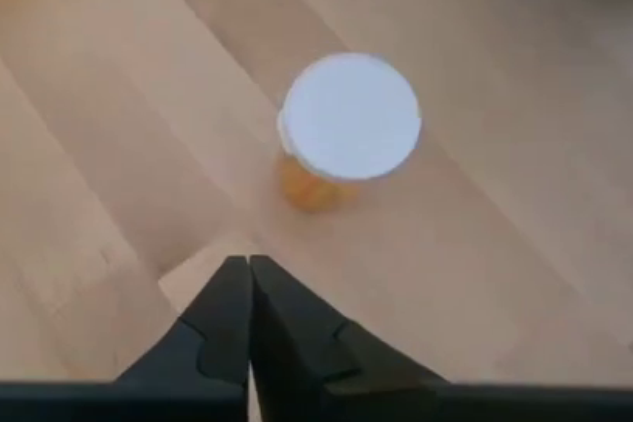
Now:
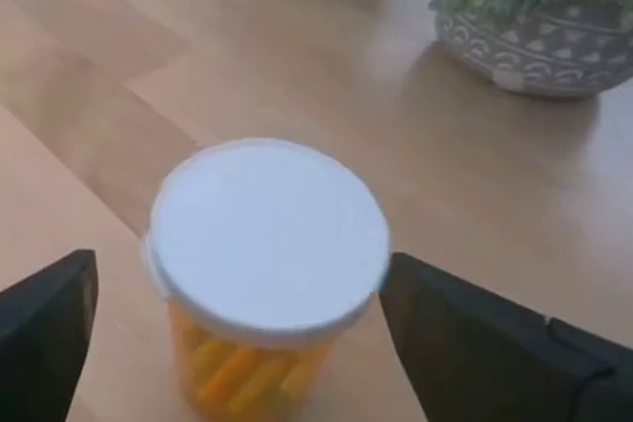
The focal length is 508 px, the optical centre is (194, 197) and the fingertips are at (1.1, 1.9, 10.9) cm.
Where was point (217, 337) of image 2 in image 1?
[312, 175]
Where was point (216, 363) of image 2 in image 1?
[304, 180]
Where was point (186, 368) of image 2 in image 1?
[288, 181]
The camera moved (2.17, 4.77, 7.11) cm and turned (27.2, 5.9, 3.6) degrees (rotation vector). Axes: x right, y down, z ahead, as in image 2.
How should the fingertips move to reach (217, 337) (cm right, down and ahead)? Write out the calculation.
Match in image 1: (312, 175)
Lens distortion: small
Corrected for the turn = (312, 175) rotated by (-27.2, -5.9, -3.6) degrees = (272, 422)
Disparity in y = 422 - 337 = 85 px
Pixels from centre = 422 - 197 = 225 px
Depth = (focal length * move down - pixels from centre * move ahead) / disparity = (508 * 4.77 - 225 * 7.11) / 85 = (2423.16 - 1599.75) / 85 = 823.41 / 85 = 9.7 cm
Right of the camera = (x - centre x) * depth / focal length = (217 - 194) * 9.7 / 508 = 0.4 cm
Down from the camera = (y - centre y) * depth / focal length = (337 - 197) * 9.7 / 508 = 2.7 cm
From the fingertips = (right, down, depth) - fingertips = (0.4, 2.7, 9.7) - (1.1, 1.9, 10.9) = (-0.7, 0.8, -1.2) cm
Would the fingertips close on that exact spot? yes
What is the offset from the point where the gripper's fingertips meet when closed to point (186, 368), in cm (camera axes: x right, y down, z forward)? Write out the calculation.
Match in image 1: (288, 181)
Lens distortion: small
Corrected for the turn = (288, 181) rotated by (-27.2, -5.9, -3.6) degrees = (247, 431)
Disparity in y = 431 - 368 = 63 px
Pixels from centre = 431 - 197 = 234 px
Depth = (focal length * move down - pixels from centre * move ahead) / disparity = (508 * 4.77 - 234 * 7.11) / 63 = (2423.16 - 1663.74) / 63 = 759.42 / 63 = 12.1 cm
Right of the camera = (x - centre x) * depth / focal length = (186 - 194) * 12.1 / 508 = -0.2 cm
Down from the camera = (y - centre y) * depth / focal length = (368 - 197) * 12.1 / 508 = 4.1 cm
From the fingertips = (right, down, depth) - fingertips = (-0.2, 4.1, 12.1) - (1.1, 1.9, 10.9) = (-1.3, 2.2, 1.2) cm
Would the fingertips close on that exact spot? no
